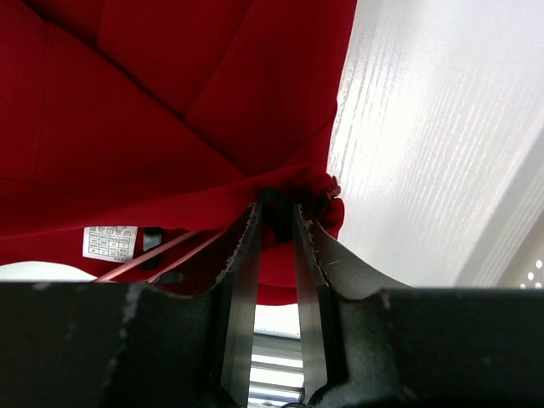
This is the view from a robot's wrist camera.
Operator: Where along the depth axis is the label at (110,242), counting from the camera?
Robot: 8.7 inches.
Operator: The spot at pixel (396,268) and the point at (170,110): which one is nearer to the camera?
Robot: The point at (170,110).
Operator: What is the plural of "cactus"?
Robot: The plural of "cactus" is "cacti" or "cactuses".
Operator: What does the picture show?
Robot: A dark two-fingered gripper is at a piece of red fabric with a white printed tag, next to a glossy white surface.
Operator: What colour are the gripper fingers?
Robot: Black or dark grey
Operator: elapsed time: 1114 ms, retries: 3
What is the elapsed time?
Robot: The elapsed time is 1114 ms.
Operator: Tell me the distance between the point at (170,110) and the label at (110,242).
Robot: 3.8 inches.
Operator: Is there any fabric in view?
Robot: Yes, there is.
